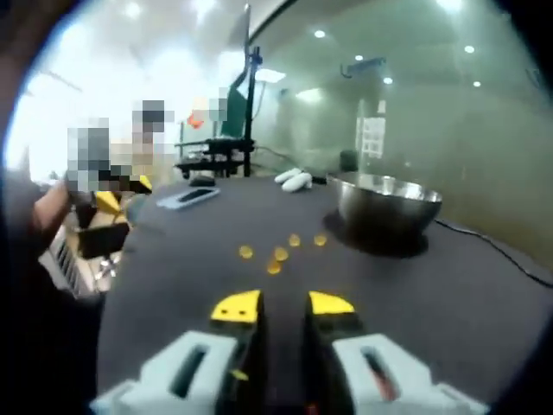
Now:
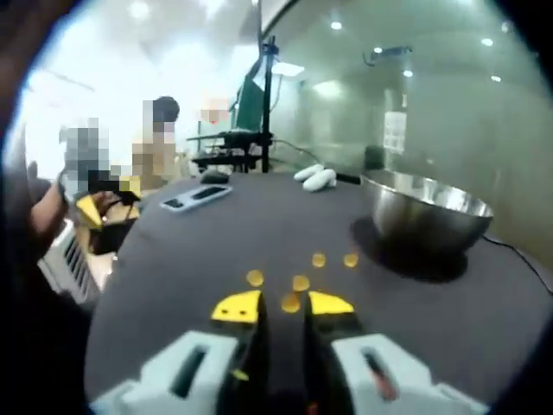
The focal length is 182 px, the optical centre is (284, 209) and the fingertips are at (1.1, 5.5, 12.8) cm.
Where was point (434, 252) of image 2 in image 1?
[396, 236]
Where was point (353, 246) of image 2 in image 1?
[325, 234]
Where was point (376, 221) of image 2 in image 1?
[341, 212]
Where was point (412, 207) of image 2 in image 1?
[372, 198]
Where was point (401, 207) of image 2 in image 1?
[361, 199]
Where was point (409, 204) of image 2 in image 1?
[369, 196]
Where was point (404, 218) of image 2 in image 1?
[366, 207]
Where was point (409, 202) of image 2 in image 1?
[369, 195]
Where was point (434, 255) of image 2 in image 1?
[396, 239]
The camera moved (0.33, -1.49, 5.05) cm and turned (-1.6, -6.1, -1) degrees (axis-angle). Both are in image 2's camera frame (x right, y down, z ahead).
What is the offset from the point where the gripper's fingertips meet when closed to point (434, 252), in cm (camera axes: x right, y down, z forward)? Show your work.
Same point in image 1: (396, 236)
Lens distortion: too large to triangulate
Depth by eye: about 13.6 cm
Right of the camera: about 15.3 cm
Down from the camera: about 4.5 cm
Offset = (right, down, depth) - fingertips = (15.3, 4.5, 13.6) - (1.1, 5.5, 12.8) = (14.2, -1.0, 0.8) cm
Would closing now pinch that exact spot? no
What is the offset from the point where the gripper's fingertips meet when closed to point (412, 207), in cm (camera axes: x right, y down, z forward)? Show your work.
Same point in image 1: (372, 198)
Lens distortion: too large to triangulate
Depth by eye: about 13.4 cm
Right of the camera: about 11.4 cm
Down from the camera: about -0.2 cm
Offset = (right, down, depth) - fingertips = (11.4, -0.2, 13.4) - (1.1, 5.5, 12.8) = (10.3, -5.7, 0.6) cm
Would closing now pinch that exact spot? no
